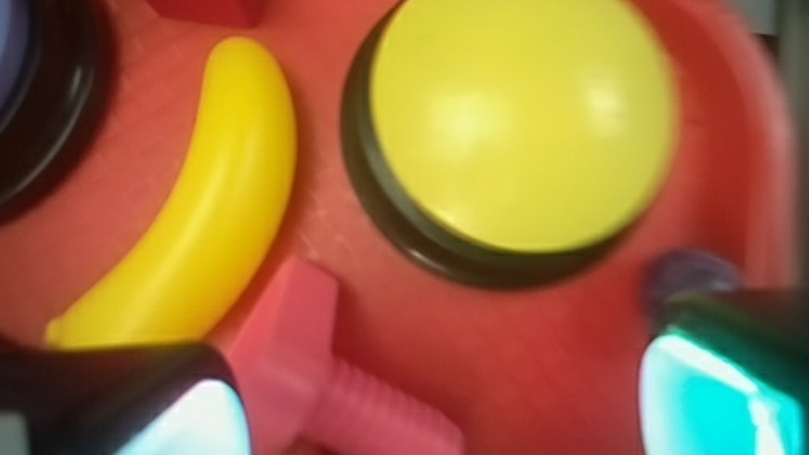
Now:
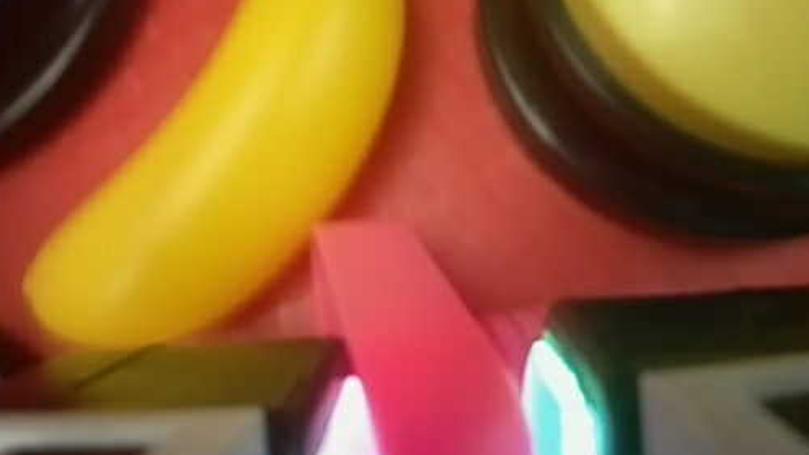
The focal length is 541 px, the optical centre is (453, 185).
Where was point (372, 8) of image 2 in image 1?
[267, 140]
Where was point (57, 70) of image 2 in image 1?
[49, 161]
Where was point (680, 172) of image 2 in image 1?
[452, 253]
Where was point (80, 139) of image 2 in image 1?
[63, 203]
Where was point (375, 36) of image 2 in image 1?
[269, 159]
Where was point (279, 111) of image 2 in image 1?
[205, 209]
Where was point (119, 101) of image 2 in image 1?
[91, 177]
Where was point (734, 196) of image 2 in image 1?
[486, 268]
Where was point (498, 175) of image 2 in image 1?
[354, 239]
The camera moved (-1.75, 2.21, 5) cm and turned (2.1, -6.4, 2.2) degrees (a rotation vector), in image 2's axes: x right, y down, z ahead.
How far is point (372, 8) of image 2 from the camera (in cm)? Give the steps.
In image 1: (267, 140)
Lens distortion: small
Corrected for the turn = (267, 140) rotated by (-2.1, 6.4, -2.2) degrees = (331, 167)
Disparity in y = 167 - 8 = 159 px
Pixels from centre = 167 - 185 = -18 px
Depth = (focal length * move down - pixels from centre * move ahead) / disparity = (541 * 2.21 - (-18) * 5) / 159 = (1195.61 - (-90)) / 159 = 1285.61 / 159 = 8.1 cm
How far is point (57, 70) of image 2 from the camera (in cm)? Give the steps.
In image 1: (49, 161)
Lens distortion: too large to triangulate
Depth: about 8.8 cm
